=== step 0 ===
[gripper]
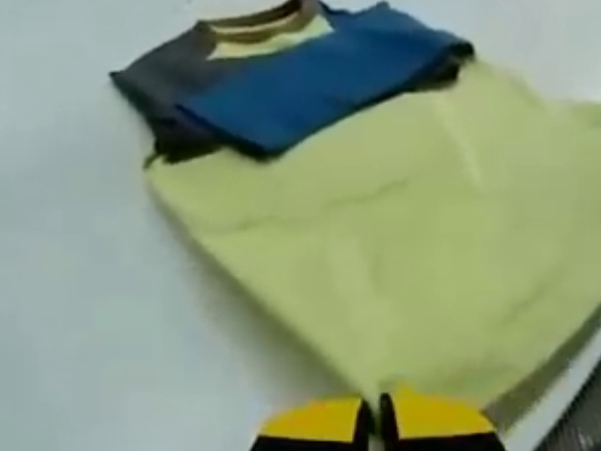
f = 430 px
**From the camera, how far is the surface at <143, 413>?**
~16.5 cm

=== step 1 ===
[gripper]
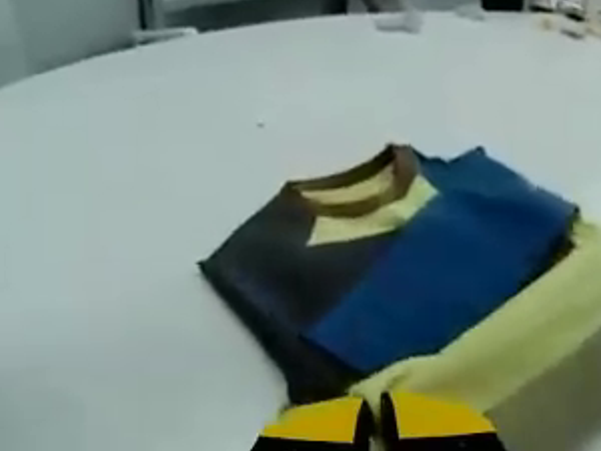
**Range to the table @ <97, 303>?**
~31.5 cm

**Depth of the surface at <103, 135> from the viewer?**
~55.0 cm

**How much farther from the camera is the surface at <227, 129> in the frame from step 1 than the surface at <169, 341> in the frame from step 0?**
35.8 cm

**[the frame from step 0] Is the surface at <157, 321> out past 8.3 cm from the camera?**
yep

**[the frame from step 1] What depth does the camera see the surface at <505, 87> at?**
~69.5 cm

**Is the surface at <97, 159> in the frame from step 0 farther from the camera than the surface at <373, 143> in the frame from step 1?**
nope

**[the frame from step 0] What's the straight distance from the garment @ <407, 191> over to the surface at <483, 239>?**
~5.5 cm

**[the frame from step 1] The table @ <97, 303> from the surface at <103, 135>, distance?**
~32.0 cm

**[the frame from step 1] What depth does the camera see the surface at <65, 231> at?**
~38.7 cm

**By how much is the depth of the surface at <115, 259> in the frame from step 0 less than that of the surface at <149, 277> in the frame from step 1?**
11.8 cm

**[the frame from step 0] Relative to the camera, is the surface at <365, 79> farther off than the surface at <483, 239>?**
yep

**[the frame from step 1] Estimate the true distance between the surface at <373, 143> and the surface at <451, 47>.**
~57.6 cm

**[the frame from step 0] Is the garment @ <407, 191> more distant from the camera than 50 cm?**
nope

